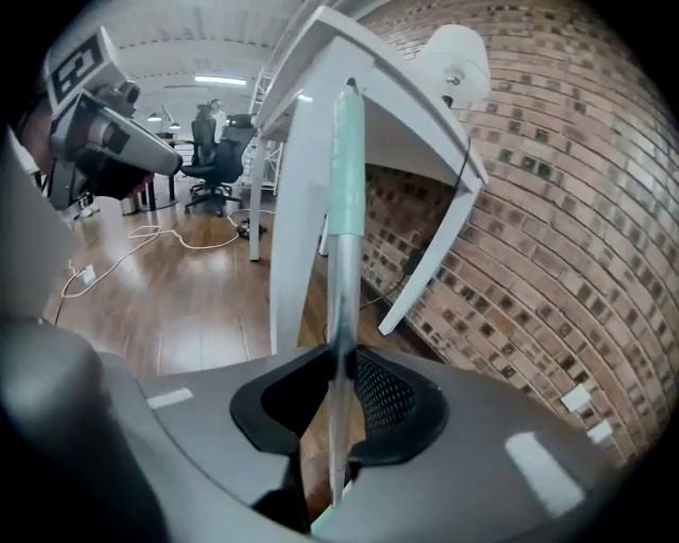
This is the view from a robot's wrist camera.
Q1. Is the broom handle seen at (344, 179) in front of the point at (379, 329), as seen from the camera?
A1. yes

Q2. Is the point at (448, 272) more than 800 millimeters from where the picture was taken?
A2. no

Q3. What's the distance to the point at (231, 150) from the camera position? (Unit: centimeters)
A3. 114.7 centimeters

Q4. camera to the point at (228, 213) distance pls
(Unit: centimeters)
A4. 143.4 centimeters

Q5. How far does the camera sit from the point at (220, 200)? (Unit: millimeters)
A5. 1439 millimeters

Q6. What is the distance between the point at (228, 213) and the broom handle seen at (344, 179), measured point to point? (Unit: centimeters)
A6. 186.0 centimeters

